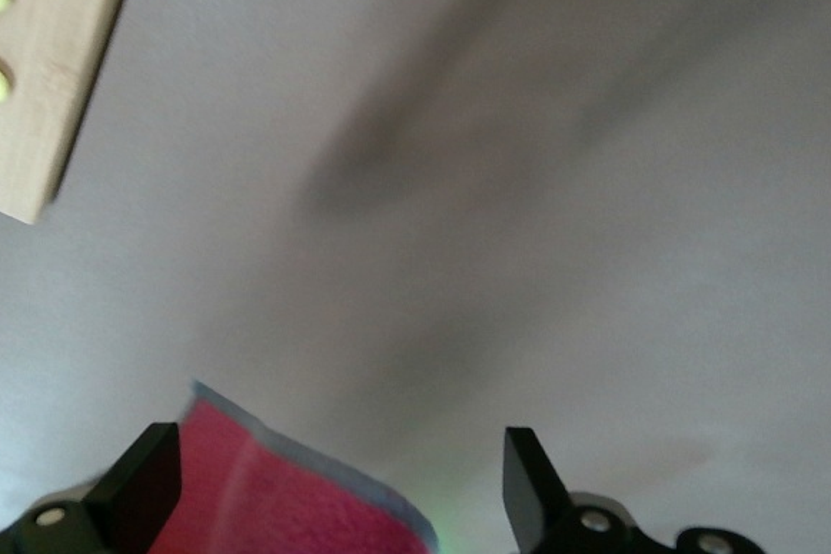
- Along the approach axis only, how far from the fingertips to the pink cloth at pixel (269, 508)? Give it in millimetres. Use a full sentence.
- Counting only the direction the gripper points, the pink cloth at pixel (269, 508) is ahead of the jaw tips by 13 millimetres.
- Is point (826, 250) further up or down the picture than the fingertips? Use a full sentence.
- In the picture, point (826, 250) appears further up.
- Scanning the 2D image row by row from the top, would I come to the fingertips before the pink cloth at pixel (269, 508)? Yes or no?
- Yes.
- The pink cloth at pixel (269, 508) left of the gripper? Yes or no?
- yes
